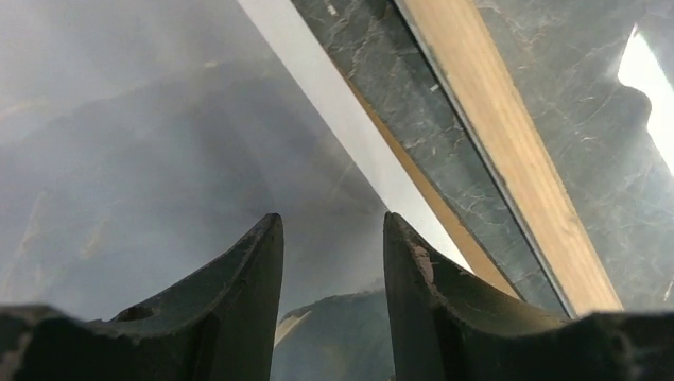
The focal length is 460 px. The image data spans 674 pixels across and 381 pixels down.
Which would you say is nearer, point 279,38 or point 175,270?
point 279,38

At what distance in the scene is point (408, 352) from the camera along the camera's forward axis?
0.318 feet

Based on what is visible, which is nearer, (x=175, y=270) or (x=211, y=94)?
(x=211, y=94)

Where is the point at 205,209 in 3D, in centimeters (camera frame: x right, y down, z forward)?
(-4.4, 0.6, 15.4)

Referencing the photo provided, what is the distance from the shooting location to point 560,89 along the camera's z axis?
149mm

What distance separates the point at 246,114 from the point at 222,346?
0.285 feet

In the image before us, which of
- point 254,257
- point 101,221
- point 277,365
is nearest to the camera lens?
point 254,257

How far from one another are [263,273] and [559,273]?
0.387ft

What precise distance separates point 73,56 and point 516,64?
13.4 centimetres

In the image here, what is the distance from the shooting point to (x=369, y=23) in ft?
0.44

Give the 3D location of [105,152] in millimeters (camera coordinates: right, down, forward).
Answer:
(-73, -12, 143)

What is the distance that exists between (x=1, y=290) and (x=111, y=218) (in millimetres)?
50

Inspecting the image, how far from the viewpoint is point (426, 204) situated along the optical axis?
16.0 centimetres

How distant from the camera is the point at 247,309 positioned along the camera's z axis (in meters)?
0.09

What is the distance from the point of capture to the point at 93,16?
0.13 metres

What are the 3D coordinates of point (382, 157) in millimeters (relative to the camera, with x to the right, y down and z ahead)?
(15, -11, 152)

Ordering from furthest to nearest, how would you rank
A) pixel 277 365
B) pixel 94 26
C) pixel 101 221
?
pixel 277 365 → pixel 101 221 → pixel 94 26

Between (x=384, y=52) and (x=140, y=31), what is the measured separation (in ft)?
0.23

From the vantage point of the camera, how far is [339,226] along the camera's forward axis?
0.532 feet

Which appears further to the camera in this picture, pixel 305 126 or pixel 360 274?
pixel 360 274

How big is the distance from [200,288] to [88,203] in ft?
0.28

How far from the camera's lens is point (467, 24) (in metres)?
0.13

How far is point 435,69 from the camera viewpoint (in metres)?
0.14
